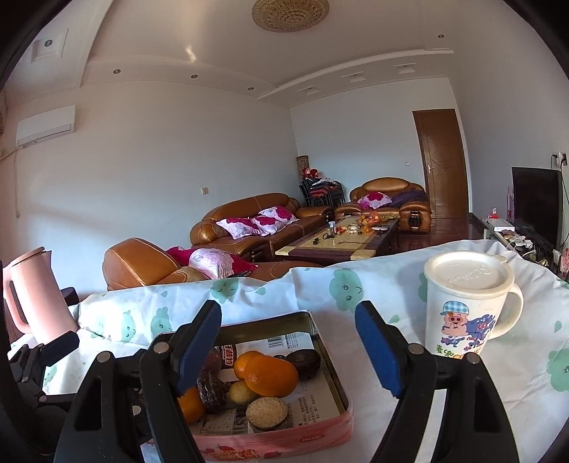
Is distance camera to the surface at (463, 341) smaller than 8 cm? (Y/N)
N.
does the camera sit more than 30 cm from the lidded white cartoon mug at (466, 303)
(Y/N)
N.
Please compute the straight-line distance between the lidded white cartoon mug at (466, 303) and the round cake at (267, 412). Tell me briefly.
My estimate is 18 cm.
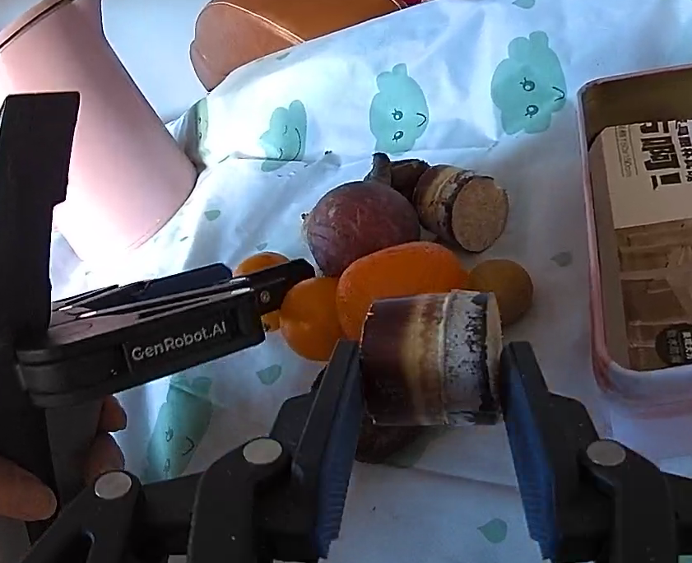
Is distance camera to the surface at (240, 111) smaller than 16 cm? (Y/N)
N.
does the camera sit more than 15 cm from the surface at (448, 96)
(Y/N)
Y.
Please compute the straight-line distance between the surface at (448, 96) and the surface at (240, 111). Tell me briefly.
My estimate is 18 cm.
